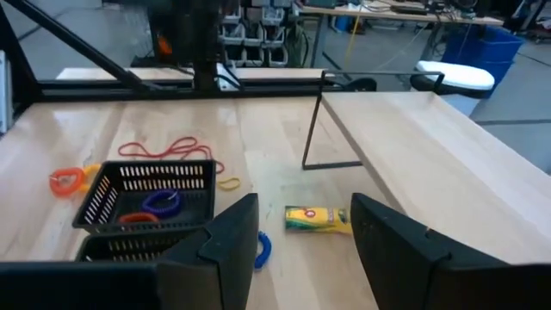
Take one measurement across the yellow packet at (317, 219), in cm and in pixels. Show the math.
Physical size ≈ 3.4 cm
Edge pixels: (317, 231), (319, 206)
Apparent size = √((319 − 317)² + (231 − 206)²) = 25 px
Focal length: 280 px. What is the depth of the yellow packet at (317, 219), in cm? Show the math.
Depth = focal length × physical size / apparent size = 280 × 3.4 / 25 = 38.1 cm
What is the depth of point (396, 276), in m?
0.073
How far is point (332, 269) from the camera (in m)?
0.352
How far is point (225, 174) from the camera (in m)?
0.469
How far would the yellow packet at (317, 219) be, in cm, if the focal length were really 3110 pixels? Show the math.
Depth = focal length × physical size / apparent size = 3110 × 3.4 / 25 = 423.0 cm
